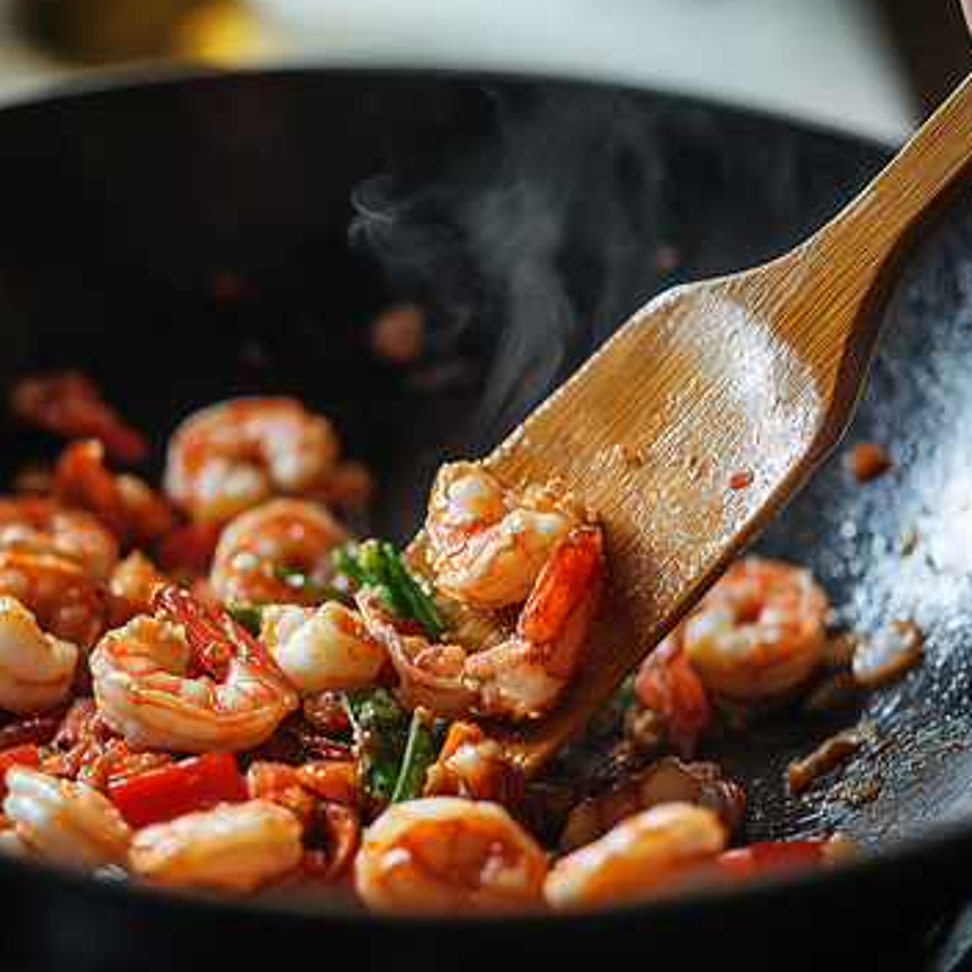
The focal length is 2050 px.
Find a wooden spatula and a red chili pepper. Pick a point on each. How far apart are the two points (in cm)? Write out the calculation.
Wooden spatula: pixel (738, 393), depth ≈ 49.3 cm
Red chili pepper: pixel (180, 788), depth ≈ 45.0 cm
Difference across the image ≈ 15.6 cm
Depth difference = 49.3 − 45.0 = 4.3 cm
Straight-line distance = √(difference across the image² + depth difference²) = √(15.6² + 4.3²) = 16.2 cm
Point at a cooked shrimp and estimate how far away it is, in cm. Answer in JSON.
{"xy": [512, 658], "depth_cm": 47.0}
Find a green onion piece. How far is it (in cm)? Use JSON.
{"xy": [390, 584], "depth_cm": 50.6}
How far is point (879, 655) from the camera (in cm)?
52.4
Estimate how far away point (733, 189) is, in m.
0.585
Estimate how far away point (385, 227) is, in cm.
60.7
